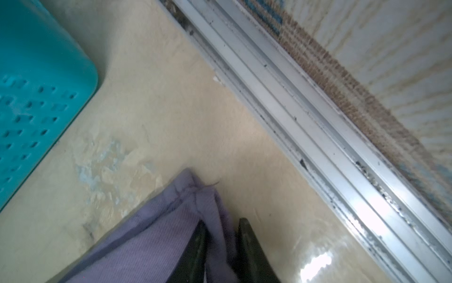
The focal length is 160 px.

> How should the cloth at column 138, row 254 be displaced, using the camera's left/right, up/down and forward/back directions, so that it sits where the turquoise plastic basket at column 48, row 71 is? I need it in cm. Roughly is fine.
4cm to the left / 10cm up / 1cm back.
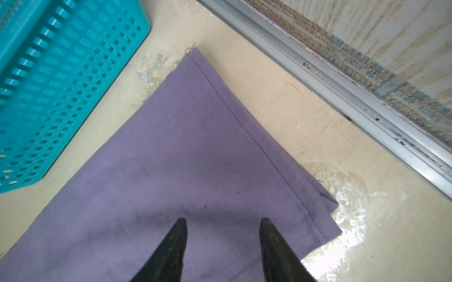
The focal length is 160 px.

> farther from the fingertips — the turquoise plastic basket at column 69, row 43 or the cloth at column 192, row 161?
The turquoise plastic basket.
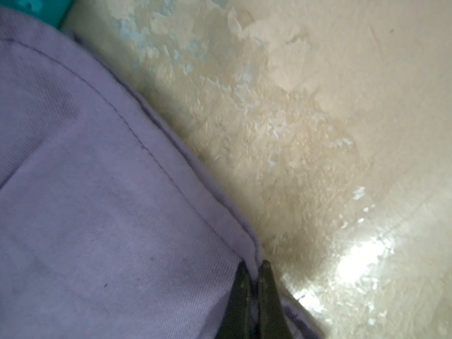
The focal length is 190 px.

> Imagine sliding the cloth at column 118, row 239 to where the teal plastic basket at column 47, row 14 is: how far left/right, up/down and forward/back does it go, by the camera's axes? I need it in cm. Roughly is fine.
4cm to the left / 11cm up / 0cm back.
